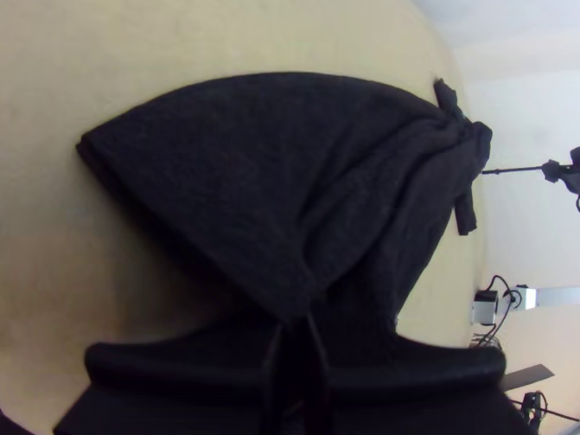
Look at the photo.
### Does pixel x=93, y=92 or the cloth at x=246, y=161 sit farther from the camera? Reply in plain English.
Farther: the cloth at x=246, y=161

### If I drew a straight line from the cloth at x=246, y=161 to pixel x=99, y=189, how long would it be? Reply in plain English.
Just about 5.7 cm.

### Pixel x=236, y=144: less than 24 cm from camera? (yes/no)
yes

